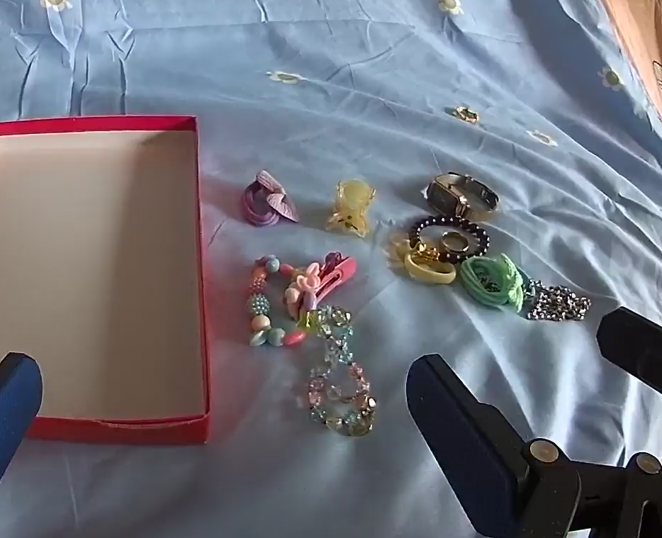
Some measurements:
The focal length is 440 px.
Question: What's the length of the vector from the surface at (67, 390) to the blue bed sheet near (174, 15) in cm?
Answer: 51.0 centimetres

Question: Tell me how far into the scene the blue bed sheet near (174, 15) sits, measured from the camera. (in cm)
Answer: 48.7 centimetres

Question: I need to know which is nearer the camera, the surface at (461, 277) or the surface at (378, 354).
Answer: the surface at (378, 354)

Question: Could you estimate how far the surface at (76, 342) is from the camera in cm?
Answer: 20.5 centimetres

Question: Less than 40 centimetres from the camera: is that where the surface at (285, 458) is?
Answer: yes

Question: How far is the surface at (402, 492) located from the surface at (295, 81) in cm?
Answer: 45.4 centimetres

